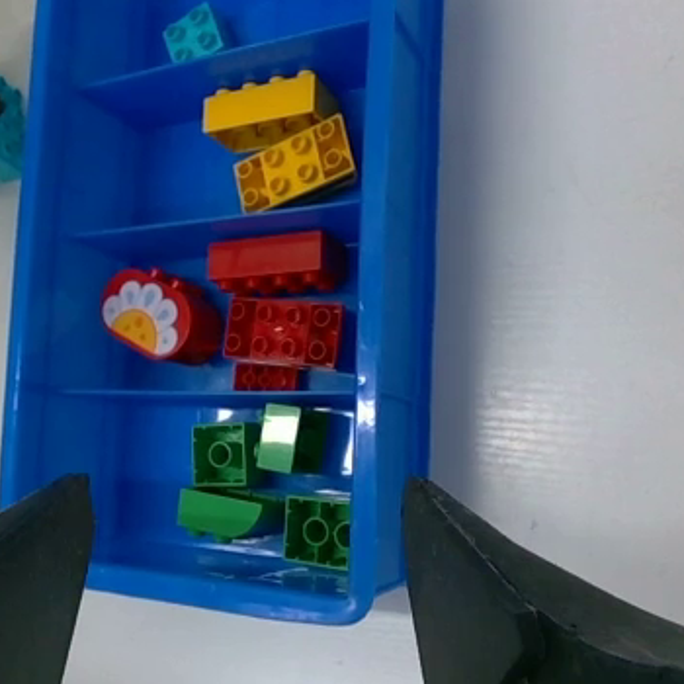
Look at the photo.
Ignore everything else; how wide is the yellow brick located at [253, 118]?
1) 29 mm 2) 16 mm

1

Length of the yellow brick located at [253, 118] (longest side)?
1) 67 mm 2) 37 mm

1

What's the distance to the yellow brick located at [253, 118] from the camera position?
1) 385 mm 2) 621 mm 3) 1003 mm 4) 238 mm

1

